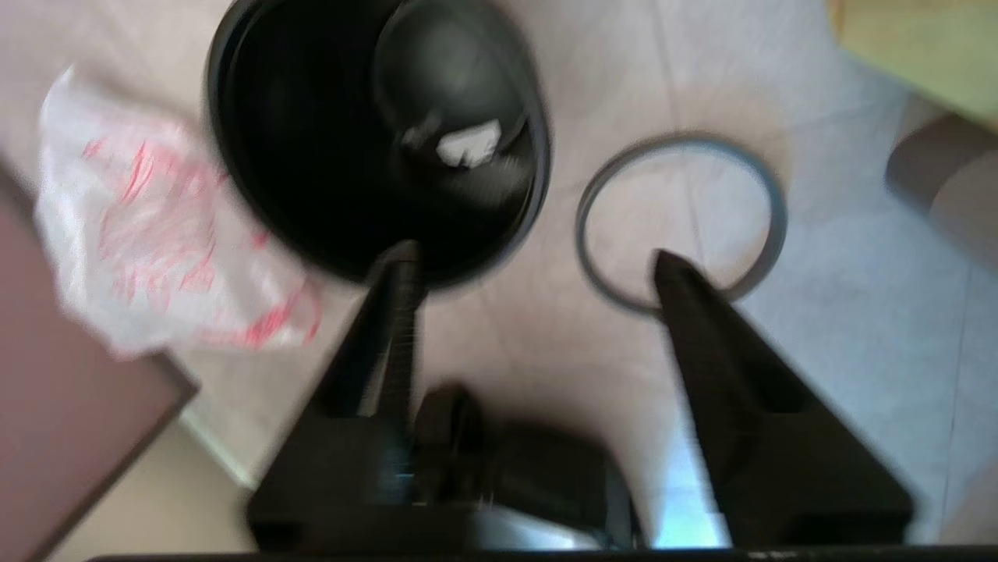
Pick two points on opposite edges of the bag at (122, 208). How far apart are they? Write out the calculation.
Actual span ≈ 35.5 cm
Endpoints: (43, 106), (230, 348)
Span in pixels = √((230 − 43)² + (348 − 106)²) = 306 px
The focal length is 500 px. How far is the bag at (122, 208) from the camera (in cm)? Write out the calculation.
Distance from the camera = focal length × actual span / span in pixels = 500 × 35.5 / 306 = 58.0 cm
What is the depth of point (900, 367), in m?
0.679
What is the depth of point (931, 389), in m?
0.689
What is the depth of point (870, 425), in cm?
74.3
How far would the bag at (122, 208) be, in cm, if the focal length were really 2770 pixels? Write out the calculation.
Distance from the camera = focal length × actual span / span in pixels = 2770 × 35.5 / 306 = 321.4 cm
